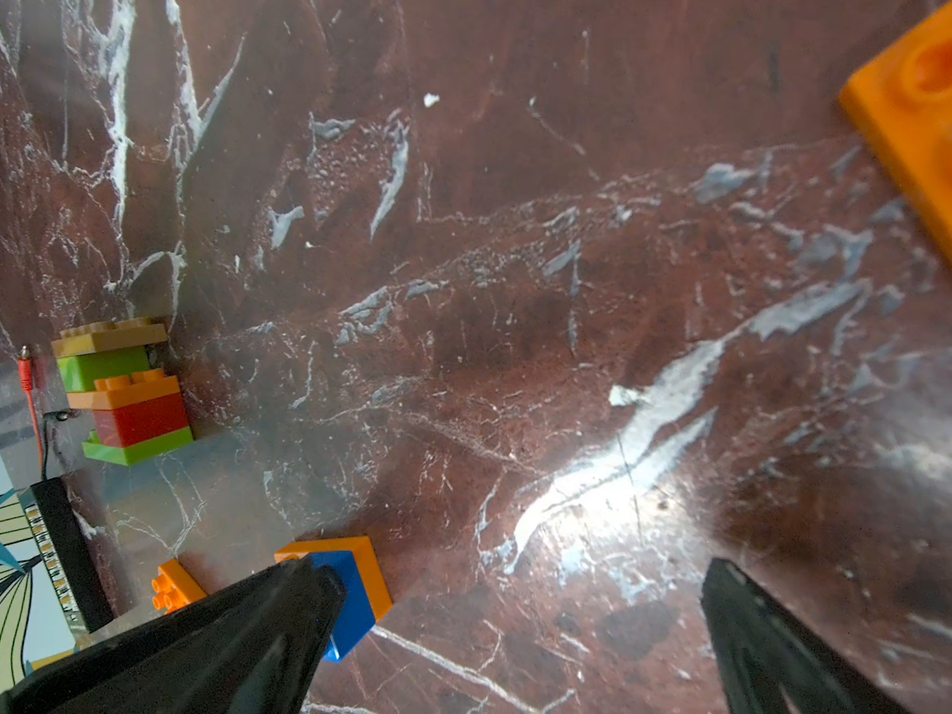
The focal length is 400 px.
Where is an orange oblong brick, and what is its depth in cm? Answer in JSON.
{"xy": [117, 392], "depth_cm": 21.2}
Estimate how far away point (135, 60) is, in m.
0.20
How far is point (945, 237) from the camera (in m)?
0.07
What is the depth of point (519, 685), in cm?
15.2
